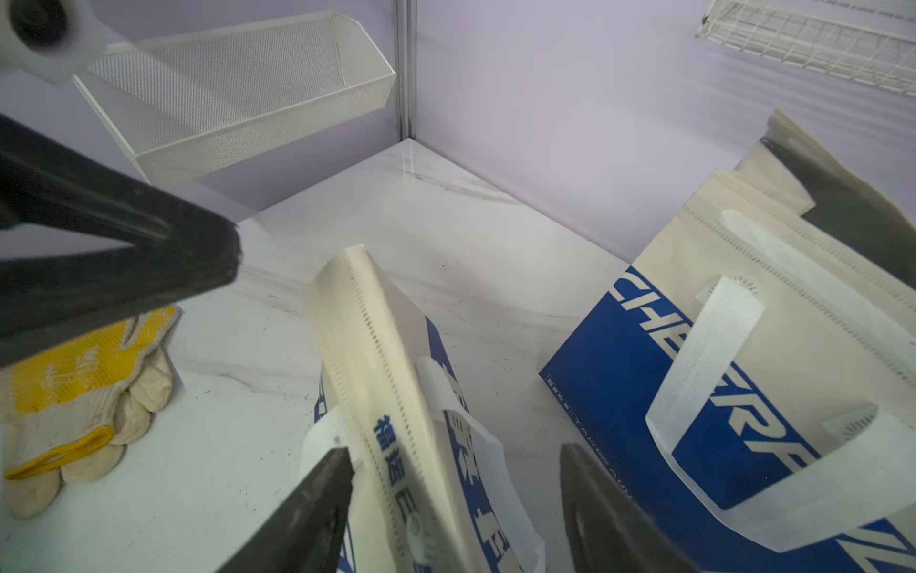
[request] is the gripper right of the bag at <749, 422>
A) Yes B) No
[reply] B
[request] Measured only along the gripper's pointing direction, how far away from the fingertips is the bag at <749, 422>?
A) 4.0 centimetres B) 8.3 centimetres C) 2.8 centimetres D) 5.8 centimetres
[reply] B
